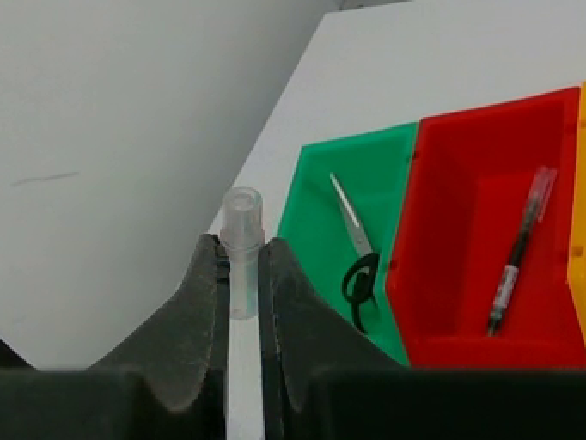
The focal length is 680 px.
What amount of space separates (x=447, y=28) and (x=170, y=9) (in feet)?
1.105

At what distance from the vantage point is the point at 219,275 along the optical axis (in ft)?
0.391

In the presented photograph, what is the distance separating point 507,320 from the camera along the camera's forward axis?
1.575ft

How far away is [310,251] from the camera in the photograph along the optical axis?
22.87 inches

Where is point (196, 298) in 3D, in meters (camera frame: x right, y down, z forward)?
(-0.015, 0.012, 0.105)

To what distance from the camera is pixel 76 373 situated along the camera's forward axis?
0.116 ft

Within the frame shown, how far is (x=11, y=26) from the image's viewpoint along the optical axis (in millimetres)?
689

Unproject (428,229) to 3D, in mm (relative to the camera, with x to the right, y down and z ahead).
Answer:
(96, 6, 493)

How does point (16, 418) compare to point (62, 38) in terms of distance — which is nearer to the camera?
point (16, 418)

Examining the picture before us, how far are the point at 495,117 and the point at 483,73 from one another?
153 mm

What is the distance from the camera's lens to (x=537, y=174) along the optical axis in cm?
51.6

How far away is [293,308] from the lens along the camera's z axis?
0.102 m

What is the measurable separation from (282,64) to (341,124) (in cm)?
24.9

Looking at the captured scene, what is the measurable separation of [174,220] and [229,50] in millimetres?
233

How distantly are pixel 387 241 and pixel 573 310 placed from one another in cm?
13.5

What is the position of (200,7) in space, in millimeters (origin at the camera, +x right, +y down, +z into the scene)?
(-118, -269, 830)

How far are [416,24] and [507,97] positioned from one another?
0.179 metres

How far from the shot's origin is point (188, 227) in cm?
87.2

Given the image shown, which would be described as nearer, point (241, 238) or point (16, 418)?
point (16, 418)

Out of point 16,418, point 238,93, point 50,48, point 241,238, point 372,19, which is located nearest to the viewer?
point 16,418

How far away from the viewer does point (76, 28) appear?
2.405 feet

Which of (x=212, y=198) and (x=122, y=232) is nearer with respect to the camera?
(x=122, y=232)

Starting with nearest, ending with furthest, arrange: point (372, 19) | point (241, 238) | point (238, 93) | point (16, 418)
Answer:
point (16, 418), point (241, 238), point (372, 19), point (238, 93)
